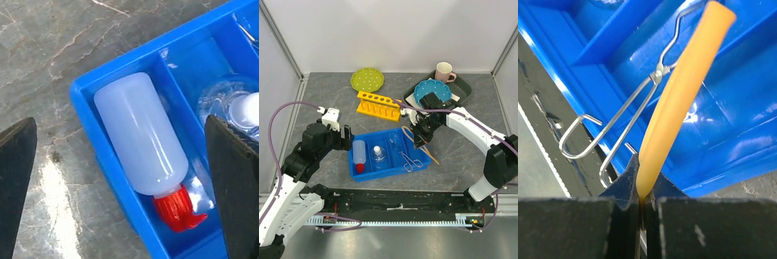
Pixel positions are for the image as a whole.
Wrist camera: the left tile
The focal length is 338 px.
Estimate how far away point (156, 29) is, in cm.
38.5
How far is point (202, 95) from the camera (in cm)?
32.3
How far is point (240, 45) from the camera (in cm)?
33.6
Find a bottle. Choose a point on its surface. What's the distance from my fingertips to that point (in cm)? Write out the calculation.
Where the fingertips would meet: pixel (120, 126), depth: about 14.9 cm
Bottle: pixel (144, 138), depth: about 30.1 cm
Forward = object depth - fingertip depth = 30.1 - 14.9 = 15.2 cm
Right of the fingertips: about 1.9 cm
Down from the fingertips: about 3.0 cm
Total distance = sqrt(forward^2 + right^2 + down^2) = sqrt(15.2^2 + 1.9^2 + 3.0^2) = 15.6 cm
